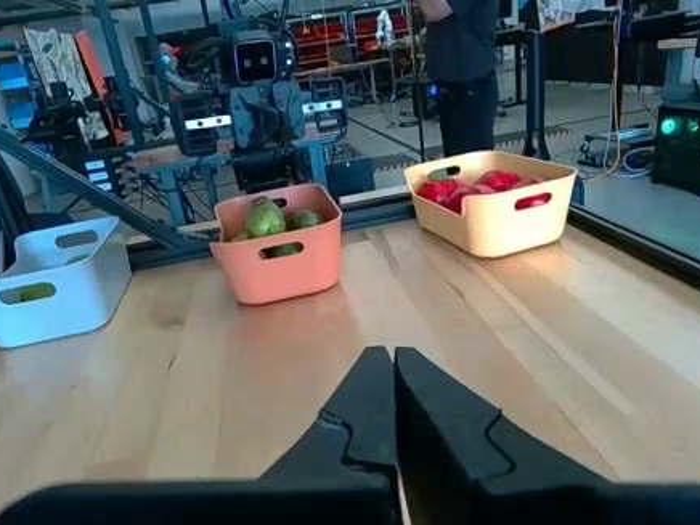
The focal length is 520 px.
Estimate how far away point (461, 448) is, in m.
0.066
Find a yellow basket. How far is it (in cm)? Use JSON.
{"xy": [503, 225], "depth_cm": 58.4}
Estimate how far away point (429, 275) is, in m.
0.570
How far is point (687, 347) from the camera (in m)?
0.389
